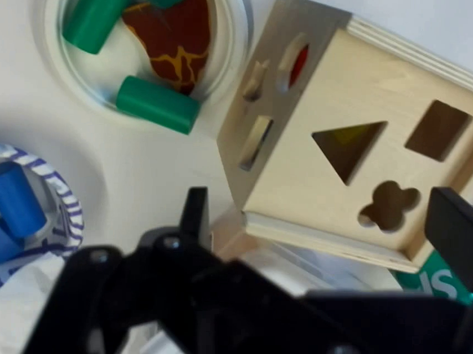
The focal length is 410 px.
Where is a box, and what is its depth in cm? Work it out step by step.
Location: (292, 177)
Endpoints: (312, 249), (411, 44)
Apparent size = sqrt((411 - 312)^2 + (249 - 44)^2) = 228 px
Physical size ≈ 13.9 cm
Distance = focal length * physical size / apparent size = 410 * 13.9 / 228 = 25.0 cm
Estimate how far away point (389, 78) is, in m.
0.232
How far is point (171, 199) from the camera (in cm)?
39.0
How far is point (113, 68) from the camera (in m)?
0.322
